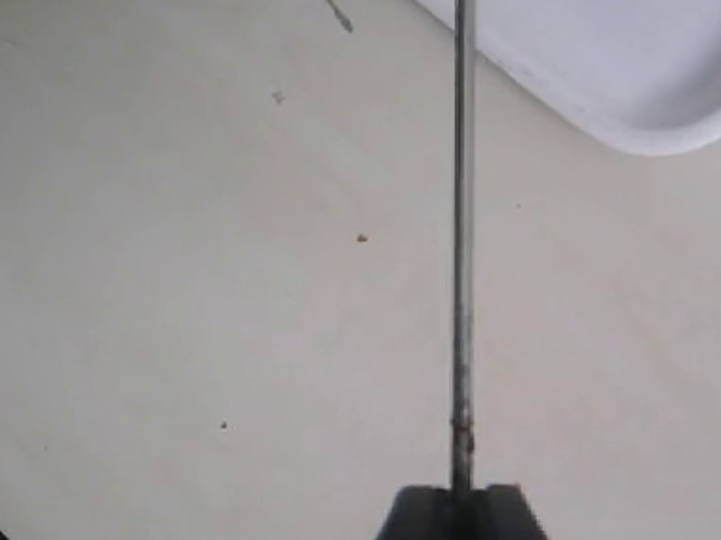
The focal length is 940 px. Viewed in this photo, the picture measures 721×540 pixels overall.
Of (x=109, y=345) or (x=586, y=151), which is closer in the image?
(x=586, y=151)

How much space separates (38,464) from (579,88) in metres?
0.228

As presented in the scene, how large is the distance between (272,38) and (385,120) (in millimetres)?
49

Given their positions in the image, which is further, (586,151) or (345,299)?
(345,299)

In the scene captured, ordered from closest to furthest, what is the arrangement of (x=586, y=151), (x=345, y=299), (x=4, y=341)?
1. (x=586, y=151)
2. (x=345, y=299)
3. (x=4, y=341)

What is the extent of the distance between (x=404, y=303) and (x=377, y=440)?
4.3 cm

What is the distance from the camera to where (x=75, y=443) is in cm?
33.7

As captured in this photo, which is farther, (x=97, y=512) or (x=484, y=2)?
(x=97, y=512)

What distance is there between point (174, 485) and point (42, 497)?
0.056 metres

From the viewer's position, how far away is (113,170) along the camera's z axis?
0.334m

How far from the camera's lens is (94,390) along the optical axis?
0.335 meters

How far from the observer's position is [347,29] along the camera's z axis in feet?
0.973

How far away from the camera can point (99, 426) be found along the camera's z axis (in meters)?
0.333

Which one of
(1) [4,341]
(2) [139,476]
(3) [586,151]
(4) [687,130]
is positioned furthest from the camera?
(1) [4,341]

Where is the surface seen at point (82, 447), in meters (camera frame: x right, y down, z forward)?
(-0.095, 0.062, 0.336)

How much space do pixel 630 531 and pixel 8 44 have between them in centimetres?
27.4

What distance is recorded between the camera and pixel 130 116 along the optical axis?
0.332 metres

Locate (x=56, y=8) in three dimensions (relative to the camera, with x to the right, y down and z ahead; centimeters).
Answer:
(-10.6, -9.2, 34.9)

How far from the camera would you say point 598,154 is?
0.847 ft

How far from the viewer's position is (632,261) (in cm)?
25.2

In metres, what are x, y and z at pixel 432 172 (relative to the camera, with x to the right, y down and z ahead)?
(0.022, -0.029, 0.281)

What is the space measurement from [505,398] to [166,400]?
0.390 ft

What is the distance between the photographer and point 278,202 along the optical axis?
305mm
